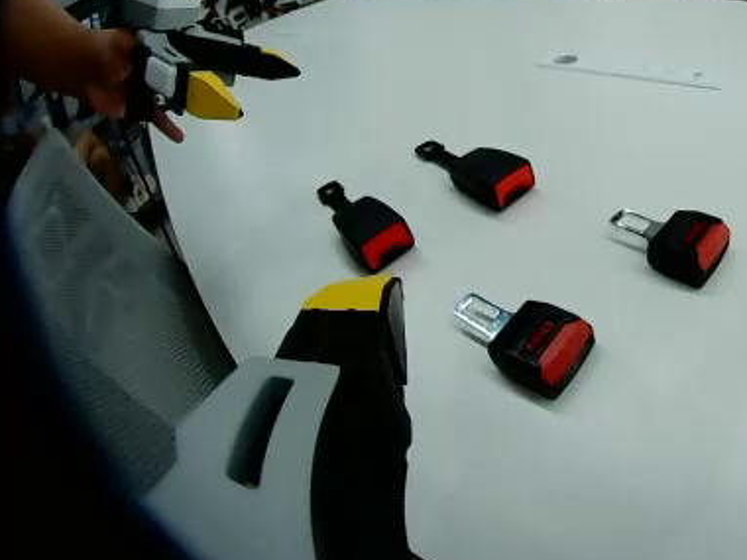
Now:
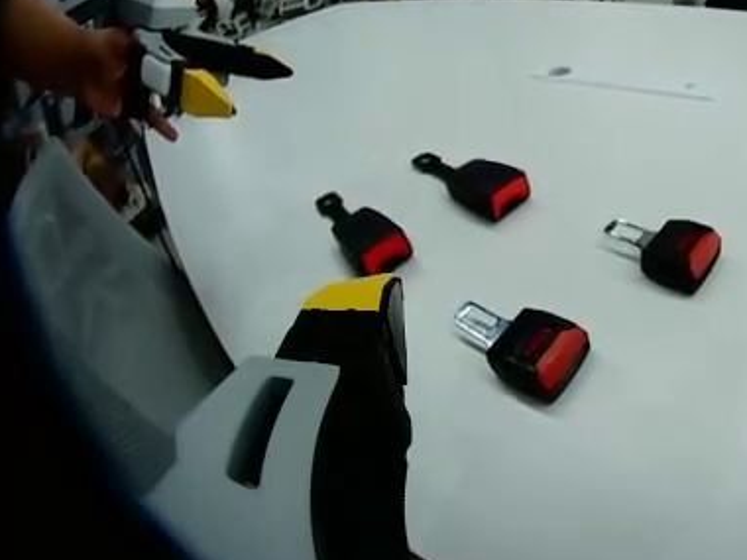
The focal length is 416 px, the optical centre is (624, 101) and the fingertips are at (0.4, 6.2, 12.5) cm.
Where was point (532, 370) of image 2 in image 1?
[535, 365]
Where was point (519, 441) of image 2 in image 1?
[521, 436]
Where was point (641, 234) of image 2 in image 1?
[648, 225]
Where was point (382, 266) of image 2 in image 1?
[383, 256]
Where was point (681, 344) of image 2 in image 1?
[686, 338]
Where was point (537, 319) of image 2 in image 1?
[540, 312]
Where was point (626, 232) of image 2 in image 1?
[632, 223]
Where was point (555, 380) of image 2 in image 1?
[558, 375]
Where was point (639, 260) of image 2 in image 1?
[646, 251]
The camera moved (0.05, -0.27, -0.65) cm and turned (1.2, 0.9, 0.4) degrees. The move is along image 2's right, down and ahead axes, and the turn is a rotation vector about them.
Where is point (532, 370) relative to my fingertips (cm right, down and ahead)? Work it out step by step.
Same point in image 1: (535, 365)
Lens distortion: too large to triangulate
Depth: about 19.0 cm
Right of the camera: about -5.1 cm
Down from the camera: about 14.8 cm
From the fingertips = (right, down, depth) - fingertips = (-5.1, 14.8, 19.0) - (0.4, 6.2, 12.5) = (-5.5, 8.6, 6.5) cm
Would closing now pinch that exact spot? no
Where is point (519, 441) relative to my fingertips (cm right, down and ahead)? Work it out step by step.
Same point in image 1: (521, 436)
Lens distortion: too large to triangulate
Depth: about 16.6 cm
Right of the camera: about -5.7 cm
Down from the camera: about 18.7 cm
From the fingertips = (right, down, depth) - fingertips = (-5.7, 18.7, 16.6) - (0.4, 6.2, 12.5) = (-6.1, 12.5, 4.1) cm
Would closing now pinch that exact spot? no
